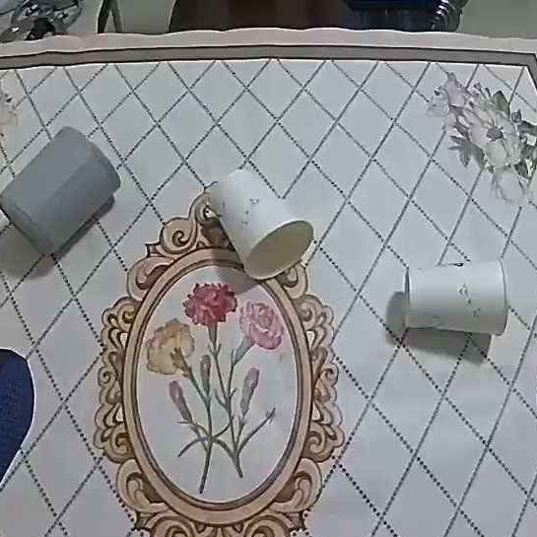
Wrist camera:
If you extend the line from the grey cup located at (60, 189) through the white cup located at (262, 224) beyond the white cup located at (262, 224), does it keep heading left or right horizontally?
right

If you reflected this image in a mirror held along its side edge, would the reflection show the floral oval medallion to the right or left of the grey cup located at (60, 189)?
left

